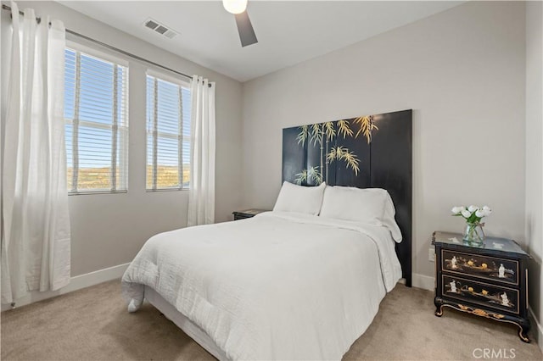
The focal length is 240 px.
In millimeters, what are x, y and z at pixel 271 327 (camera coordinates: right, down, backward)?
(-2, 629, -1044)

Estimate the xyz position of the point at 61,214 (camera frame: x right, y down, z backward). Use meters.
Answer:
(-1.99, 0.33, -2.31)

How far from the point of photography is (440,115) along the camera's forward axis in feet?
8.07

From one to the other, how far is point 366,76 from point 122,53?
2885 mm

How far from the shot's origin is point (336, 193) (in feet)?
9.09

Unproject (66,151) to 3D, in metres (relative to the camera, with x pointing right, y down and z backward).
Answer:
(-2.02, -0.29, -2.41)

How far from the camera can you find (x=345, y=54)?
123 inches

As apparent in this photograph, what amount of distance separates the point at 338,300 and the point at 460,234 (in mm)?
1690

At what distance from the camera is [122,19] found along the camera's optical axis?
2611 millimetres

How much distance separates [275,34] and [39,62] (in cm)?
233

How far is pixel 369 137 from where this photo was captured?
2.84m

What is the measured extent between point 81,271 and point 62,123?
1.51 meters

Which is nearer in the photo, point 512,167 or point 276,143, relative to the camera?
point 512,167

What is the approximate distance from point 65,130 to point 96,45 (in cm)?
99

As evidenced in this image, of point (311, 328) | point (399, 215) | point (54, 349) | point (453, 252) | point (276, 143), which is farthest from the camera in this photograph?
point (276, 143)

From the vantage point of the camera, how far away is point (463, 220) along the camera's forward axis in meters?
2.35

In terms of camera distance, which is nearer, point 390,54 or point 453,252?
point 453,252

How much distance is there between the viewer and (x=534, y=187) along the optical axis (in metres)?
1.82

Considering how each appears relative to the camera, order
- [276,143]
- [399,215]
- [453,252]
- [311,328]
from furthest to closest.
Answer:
1. [276,143]
2. [399,215]
3. [453,252]
4. [311,328]

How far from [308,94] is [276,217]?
73.0 inches

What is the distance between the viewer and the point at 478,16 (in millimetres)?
2279

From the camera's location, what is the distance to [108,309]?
2096 millimetres
